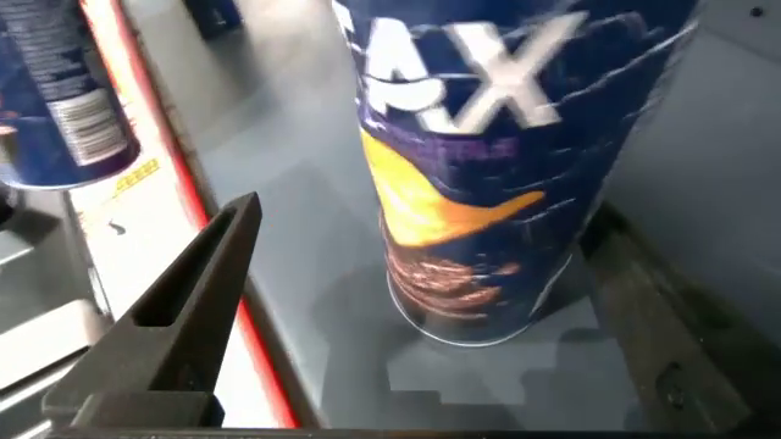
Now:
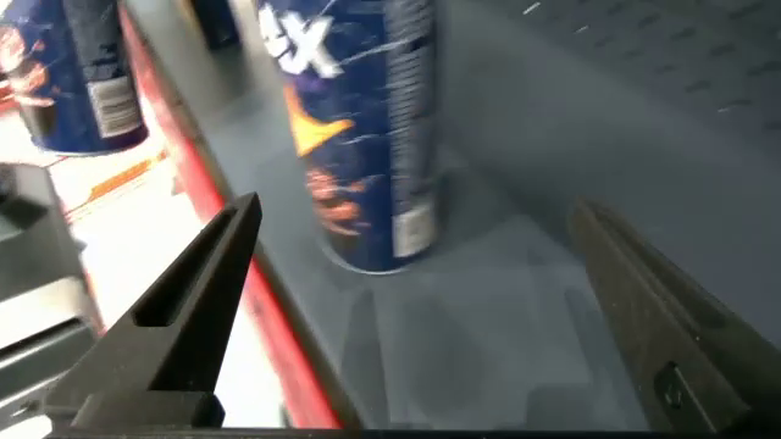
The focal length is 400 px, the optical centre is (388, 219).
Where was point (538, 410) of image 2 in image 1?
out of view
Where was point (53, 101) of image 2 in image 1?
[11, 129]
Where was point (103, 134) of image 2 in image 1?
[81, 162]
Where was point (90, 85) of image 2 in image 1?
[55, 105]
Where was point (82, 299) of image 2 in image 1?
[95, 322]
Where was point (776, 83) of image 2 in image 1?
out of view
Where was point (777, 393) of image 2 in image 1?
on the gripper
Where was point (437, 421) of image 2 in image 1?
out of view
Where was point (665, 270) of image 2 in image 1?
on the gripper
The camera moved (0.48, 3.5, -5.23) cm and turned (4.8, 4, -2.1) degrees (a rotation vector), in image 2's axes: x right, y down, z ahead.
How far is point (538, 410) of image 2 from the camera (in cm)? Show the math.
Same point in image 1: out of view, so can't triangulate
Depth ≈ 17.1 cm
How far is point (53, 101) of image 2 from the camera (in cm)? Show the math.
Same point in image 1: (11, 129)
Lens distortion: small
With the camera's turn undone = (11, 129) rotated by (-4.8, -4, 2.1) degrees = (-35, 144)
Shift in x = -35 - 53 = -88 px
Pixels from centre = -35 - 388 = -423 px
Depth = (focal length * move right - pixels from centre * move ahead) / shift = (400 * 0.48 - (-423) * (-5.23)) / (-88) = (192 - 2212.29) / (-88) = -2020.29 / (-88) = 23.0 cm
